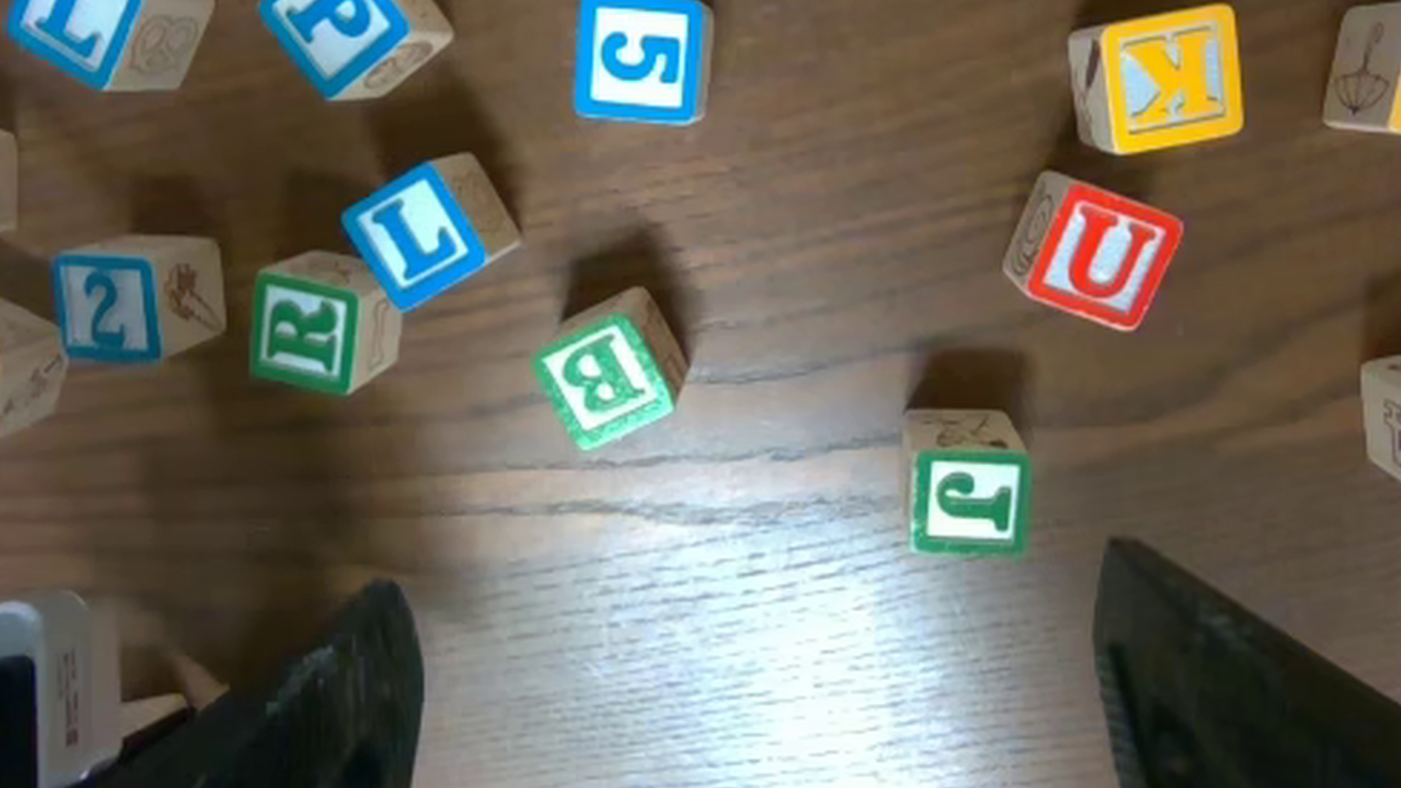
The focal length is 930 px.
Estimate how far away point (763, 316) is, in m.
0.27
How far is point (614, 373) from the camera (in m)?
0.24
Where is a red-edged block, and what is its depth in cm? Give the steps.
Position in the image: (1095, 242)
Opposite edges: (1020, 223), (1161, 280)
Span in pixels = √((1161 − 1020)² + (280 − 223)²) = 152 px
Real span ≈ 3.7 cm
Depth = focal length × real span ÷ span in pixels = 930 × 3.7 ÷ 152 = 22.6 cm
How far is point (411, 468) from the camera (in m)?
0.29
